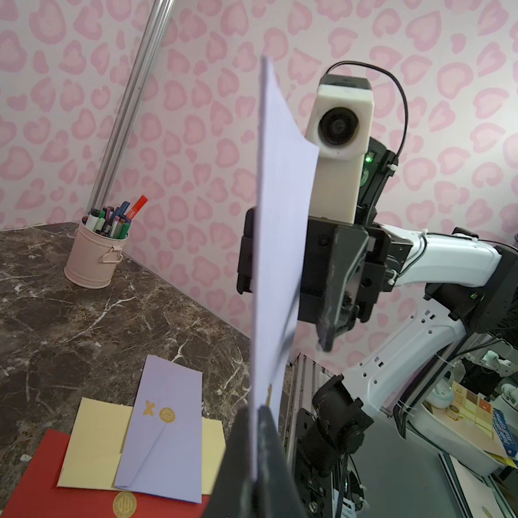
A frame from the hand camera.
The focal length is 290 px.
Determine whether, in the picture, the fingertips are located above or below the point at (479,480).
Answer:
In the picture, the fingertips are above the point at (479,480).
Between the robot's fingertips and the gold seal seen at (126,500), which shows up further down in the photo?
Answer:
The gold seal seen at (126,500) is further down in the photo.
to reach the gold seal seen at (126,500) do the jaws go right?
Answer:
no
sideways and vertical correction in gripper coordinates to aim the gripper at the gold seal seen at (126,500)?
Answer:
The sideways and vertical offset from the gripper's axis to the gold seal seen at (126,500) is 5.7 inches to the left and 11.6 inches down.
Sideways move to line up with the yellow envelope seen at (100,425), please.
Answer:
8.0 inches to the left to line up with the yellow envelope seen at (100,425).
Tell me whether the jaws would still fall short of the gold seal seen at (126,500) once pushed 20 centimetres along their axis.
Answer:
no
